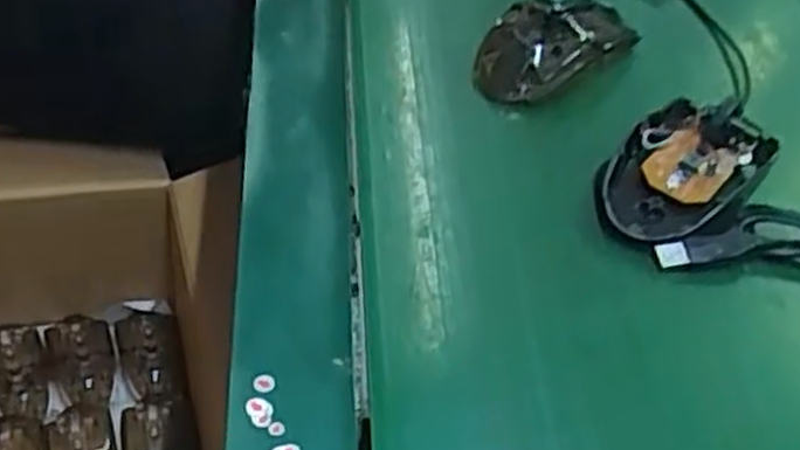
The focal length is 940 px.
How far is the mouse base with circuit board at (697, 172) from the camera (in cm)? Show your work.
Endpoints: (735, 114), (624, 241)
Actual size ~ 8.1 cm
Apparent size = sqrt((735 - 624)**2 + (241 - 114)**2) = 169 px
Distance = focal length * actual size / apparent size = 940 * 8.1 / 169 = 45.1 cm
